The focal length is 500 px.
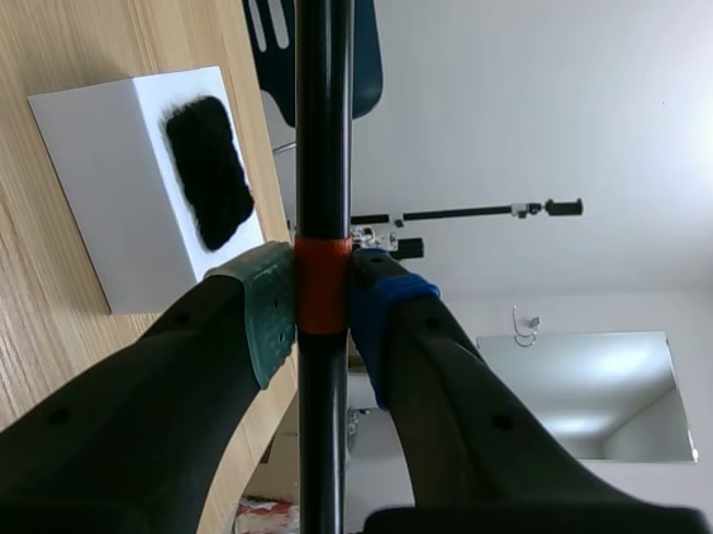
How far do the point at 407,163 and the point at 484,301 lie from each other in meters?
0.822

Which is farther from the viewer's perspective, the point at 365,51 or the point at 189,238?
the point at 365,51

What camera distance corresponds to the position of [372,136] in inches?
71.33

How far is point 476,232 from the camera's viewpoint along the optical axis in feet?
6.705

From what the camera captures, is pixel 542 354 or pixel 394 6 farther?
pixel 542 354

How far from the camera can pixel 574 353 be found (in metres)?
2.164

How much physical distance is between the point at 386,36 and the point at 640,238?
1282 mm

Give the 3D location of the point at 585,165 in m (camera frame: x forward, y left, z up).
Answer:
(1.767, -0.836, 0.372)

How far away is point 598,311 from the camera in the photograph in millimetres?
2200

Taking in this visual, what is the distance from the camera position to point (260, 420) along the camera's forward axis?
585mm

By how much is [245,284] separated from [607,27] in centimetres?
172.8

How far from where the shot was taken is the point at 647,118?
63.67 inches

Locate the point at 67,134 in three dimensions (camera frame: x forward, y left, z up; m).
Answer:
(0.303, 0.177, 0.081)

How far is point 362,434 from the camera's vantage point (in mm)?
2395

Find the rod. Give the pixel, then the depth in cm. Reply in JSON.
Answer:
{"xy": [322, 101], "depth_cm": 9.7}

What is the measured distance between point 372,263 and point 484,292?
7.379ft

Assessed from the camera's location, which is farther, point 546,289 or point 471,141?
point 546,289

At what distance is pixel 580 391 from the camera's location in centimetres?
215.2
